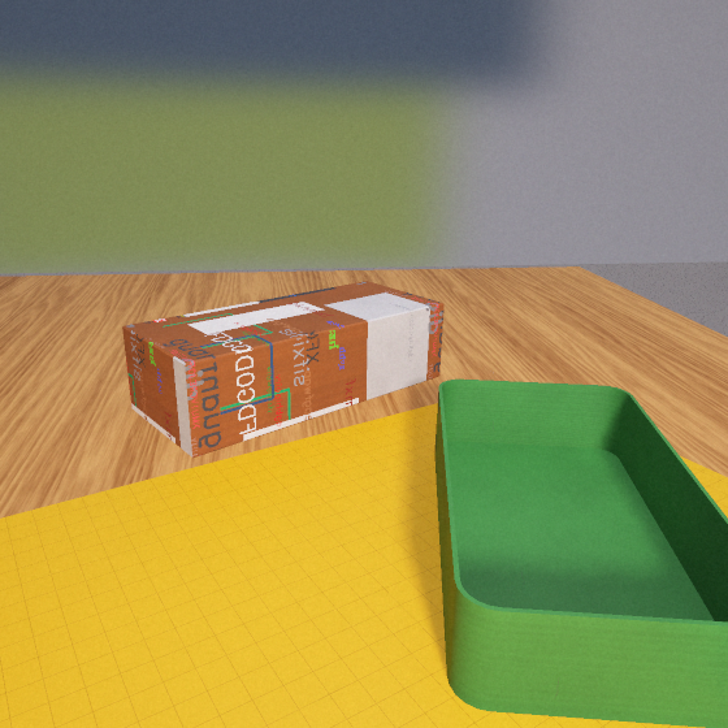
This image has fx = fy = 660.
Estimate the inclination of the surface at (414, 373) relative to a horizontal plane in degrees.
About 90 deg.

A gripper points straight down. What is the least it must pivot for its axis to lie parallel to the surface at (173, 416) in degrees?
About 0 deg.

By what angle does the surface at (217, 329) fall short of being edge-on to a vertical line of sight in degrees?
About 90 deg.

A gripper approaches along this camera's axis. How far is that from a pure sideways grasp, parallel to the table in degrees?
About 21 deg.

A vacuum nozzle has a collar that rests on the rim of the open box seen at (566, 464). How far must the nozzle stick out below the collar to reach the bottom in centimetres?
About 3.4 cm.

